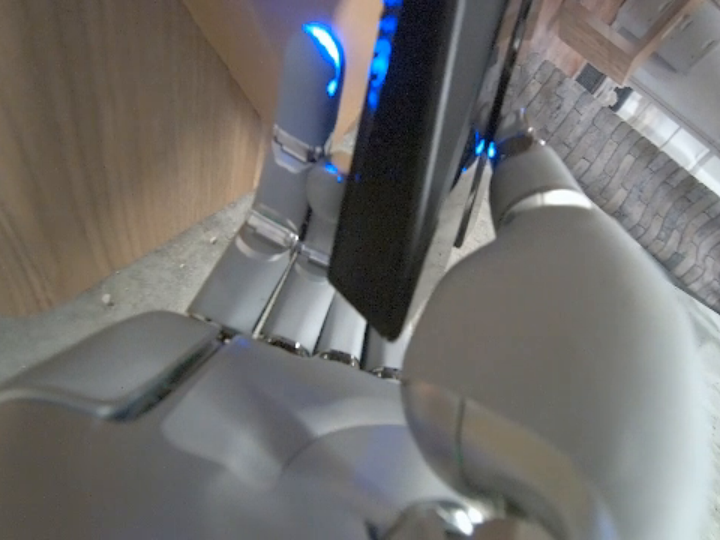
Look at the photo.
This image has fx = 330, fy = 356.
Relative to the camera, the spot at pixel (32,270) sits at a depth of 8.6 in.
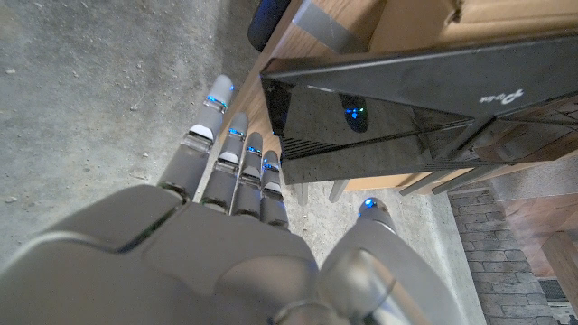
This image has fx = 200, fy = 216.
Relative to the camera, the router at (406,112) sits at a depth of 4.8 in.
